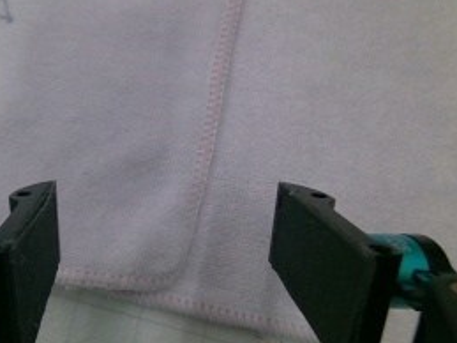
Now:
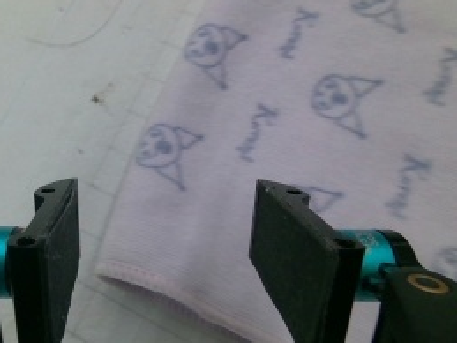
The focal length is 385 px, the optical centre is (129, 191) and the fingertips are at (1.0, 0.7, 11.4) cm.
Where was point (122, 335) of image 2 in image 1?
[104, 335]
